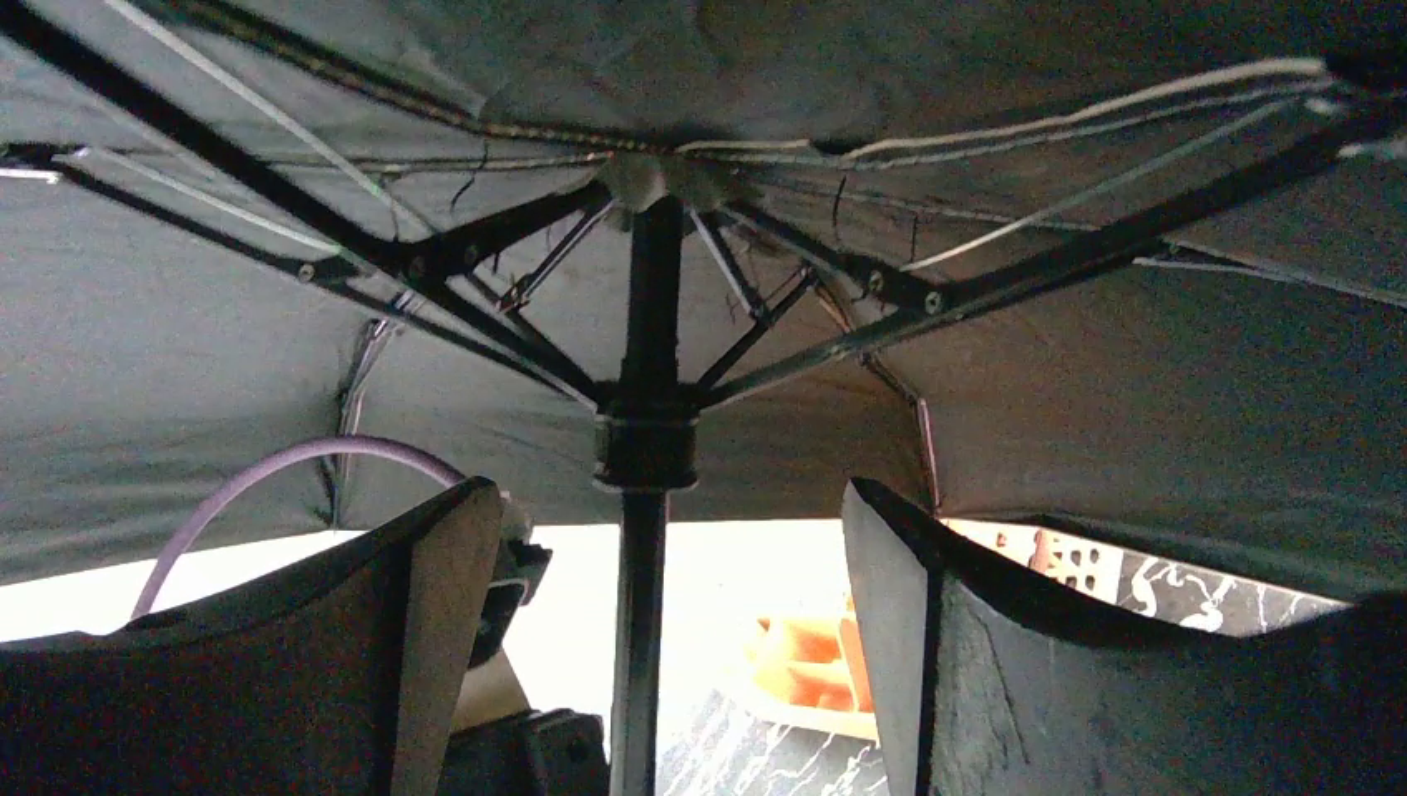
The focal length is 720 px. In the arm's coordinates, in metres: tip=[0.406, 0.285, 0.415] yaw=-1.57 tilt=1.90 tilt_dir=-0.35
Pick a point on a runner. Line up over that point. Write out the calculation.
Runner: pixel (646, 435)
Going straight down, the gripper lands at: (666, 490)
Gap right in the picture ≈ 0.003 m
Gap up in the picture ≈ 0.008 m
Picture right, in the arm's axes = (cos(yaw), sin(yaw)) = (cos(-1.57), sin(-1.57)) = (0.001, -1.000)
Picture up, in the arm's axes = (-sin(yaw), cos(yaw)) = (1.000, 0.001)
Move = gap right × picture right + gap up × picture up = 0.003 × (0.001, -1.000) + 0.008 × (1.000, 0.001) = (0.008, -0.003) m
Goal = tip + move = (0.406, 0.285) + (0.008, -0.003) = (0.414, 0.282) m
Distance to move = √(0.008² + (-0.003)²) = 0.009 m
Lined up to begin with (within 0.02 m)? 0.009 < 0.02, so yes
